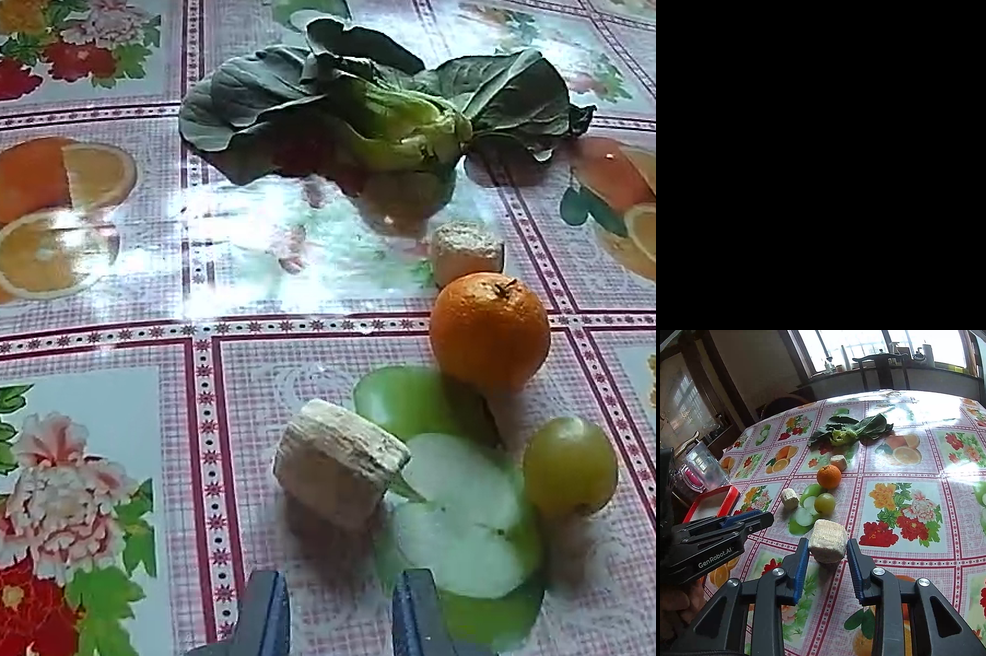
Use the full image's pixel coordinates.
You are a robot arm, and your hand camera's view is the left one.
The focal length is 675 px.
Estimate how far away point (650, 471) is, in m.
0.187
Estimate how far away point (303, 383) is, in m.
0.190
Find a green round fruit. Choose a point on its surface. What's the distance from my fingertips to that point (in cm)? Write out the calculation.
Where the fingertips would meet: at (336, 591), depth ~ 13.1 cm
Green round fruit: at (571, 467), depth ~ 16.0 cm
Forward = object depth - fingertip depth = 16.0 - 13.1 = 2.9 cm
Right of the fingertips ~ 5.8 cm
Down from the fingertips ~ -2.2 cm
Straight-line distance = sqrt(forward**2 + right**2 + down**2) = sqrt(2.9**2 + 5.8**2 + (-2.2)**2) = 6.8 cm
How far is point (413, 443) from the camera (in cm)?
18.3
